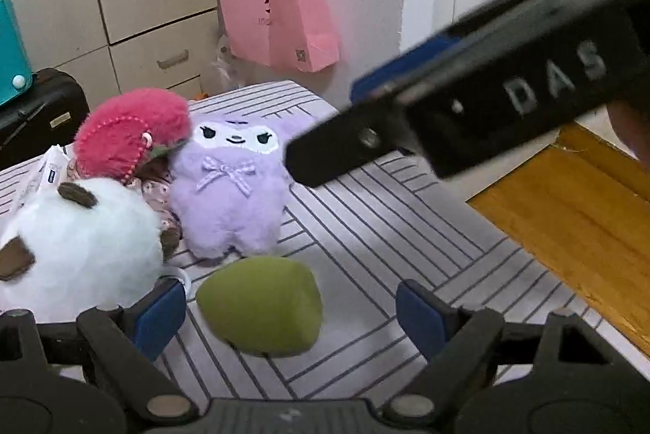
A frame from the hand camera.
- Report the depth value at the purple plush. I need it in centimeters. Number only.
= 20.6
- Which object lies further away from the lens, the pink bag at (278,22) or the white fluffy toy?
= pink bag
- check: width of the purple plush < 10 centimetres? True or false?
= true
